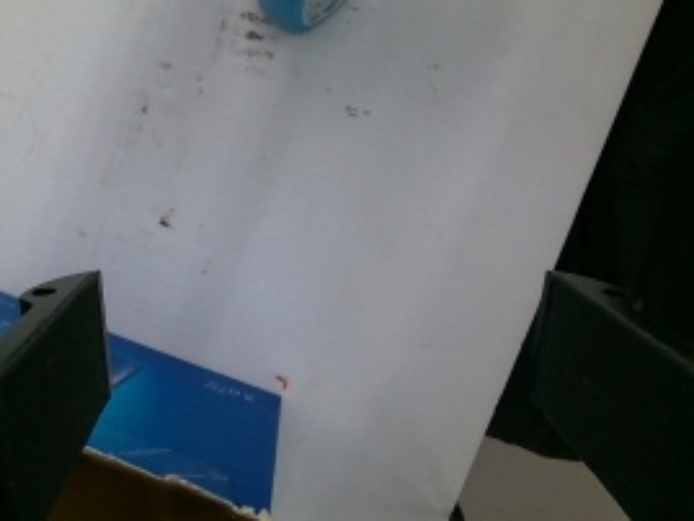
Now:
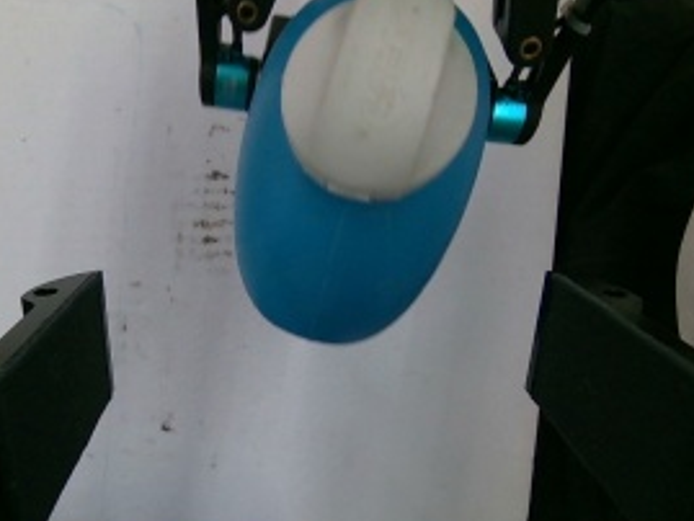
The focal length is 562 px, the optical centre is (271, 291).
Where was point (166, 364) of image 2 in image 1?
[179, 158]
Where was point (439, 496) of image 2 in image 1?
[420, 354]
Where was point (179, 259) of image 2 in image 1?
[217, 48]
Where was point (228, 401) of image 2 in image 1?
[234, 210]
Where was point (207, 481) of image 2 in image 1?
[195, 285]
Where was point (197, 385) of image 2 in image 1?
[206, 186]
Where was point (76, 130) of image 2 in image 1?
out of view
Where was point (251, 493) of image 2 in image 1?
[235, 308]
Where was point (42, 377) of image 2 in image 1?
on the gripper
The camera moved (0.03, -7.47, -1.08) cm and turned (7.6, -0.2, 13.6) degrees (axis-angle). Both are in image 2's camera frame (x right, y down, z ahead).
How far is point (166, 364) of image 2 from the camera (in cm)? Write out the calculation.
Match in image 1: (179, 158)
Lens distortion: small
Corrected for the turn = (179, 158) rotated by (-7.6, 0.2, -13.6) degrees = (163, 259)
Disparity in y = 259 − 364 = -105 px
Pixels from centre = 259 − 291 = -32 px
Depth = (focal length × move down − pixels from centre × move ahead) / disparity = (562 × (-7.47) − (-32) × (-1.08)) / (-105) = (-4198.14 − 34.56) / (-105) = -4232.7 / (-105) = 40.3 cm
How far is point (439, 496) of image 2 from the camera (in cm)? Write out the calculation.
Match in image 1: (420, 354)
Lens distortion: small
Corrected for the turn = (420, 354) rotated by (-7.6, 0.2, -13.6) degrees = (445, 392)
Disparity in y = 392 − 496 = -104 px
Pixels from centre = 392 − 291 = 101 px
Depth = (focal length × move down − pixels from centre × move ahead) / disparity = (562 × (-7.47) − 101 × (-1.08)) / (-104) = (-4198.14 − (-109.08)) / (-104) = -4089.06 / (-104) = 39.3 cm
